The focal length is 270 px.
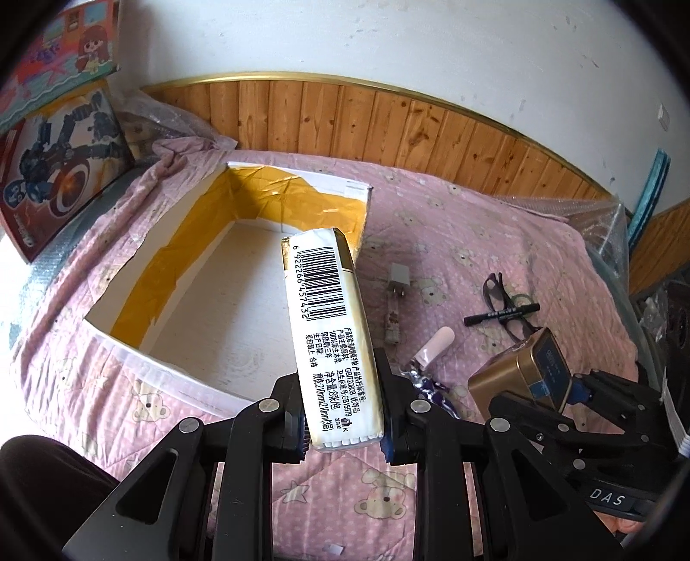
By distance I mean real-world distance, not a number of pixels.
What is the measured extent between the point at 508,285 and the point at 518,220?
0.326m

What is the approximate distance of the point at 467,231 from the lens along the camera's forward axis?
0.533 metres

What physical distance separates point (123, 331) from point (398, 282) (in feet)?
1.168

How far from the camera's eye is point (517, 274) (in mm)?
454

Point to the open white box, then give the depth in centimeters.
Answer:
(302, 175), 35.2 centimeters

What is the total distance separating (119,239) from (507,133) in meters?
0.962

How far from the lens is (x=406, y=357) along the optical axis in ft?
1.041

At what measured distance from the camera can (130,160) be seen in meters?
0.541

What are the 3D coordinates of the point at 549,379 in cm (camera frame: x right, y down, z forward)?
(11.6, 5.2, 10.8)

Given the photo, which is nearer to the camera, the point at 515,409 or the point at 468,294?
the point at 515,409

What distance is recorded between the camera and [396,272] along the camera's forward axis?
15.25 inches

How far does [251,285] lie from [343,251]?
292 millimetres

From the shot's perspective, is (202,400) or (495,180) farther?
(495,180)

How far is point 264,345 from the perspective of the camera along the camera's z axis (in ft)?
0.991

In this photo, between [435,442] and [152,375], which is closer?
[435,442]

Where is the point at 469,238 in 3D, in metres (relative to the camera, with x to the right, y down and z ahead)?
(0.274, -0.102, 0.518)

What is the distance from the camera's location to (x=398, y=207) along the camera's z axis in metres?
0.545

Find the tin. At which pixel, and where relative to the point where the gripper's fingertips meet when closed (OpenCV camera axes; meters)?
[518, 376], offset (0.097, 0.014, -0.014)

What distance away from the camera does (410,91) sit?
1.699 ft
